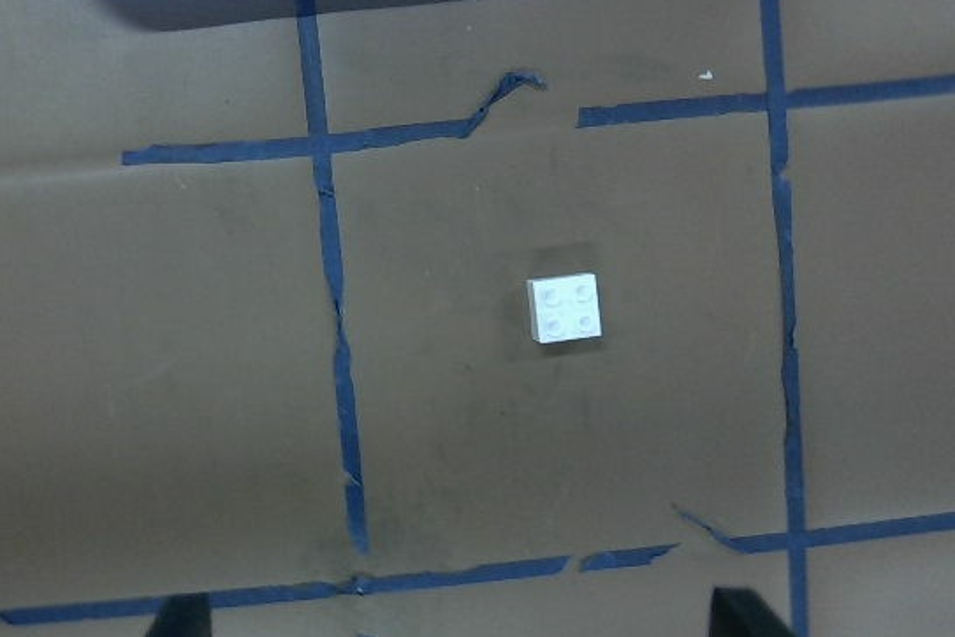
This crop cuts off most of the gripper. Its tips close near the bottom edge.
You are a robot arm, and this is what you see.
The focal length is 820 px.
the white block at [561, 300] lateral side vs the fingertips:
right
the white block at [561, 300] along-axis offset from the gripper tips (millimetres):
259
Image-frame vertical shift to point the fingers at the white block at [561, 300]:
up
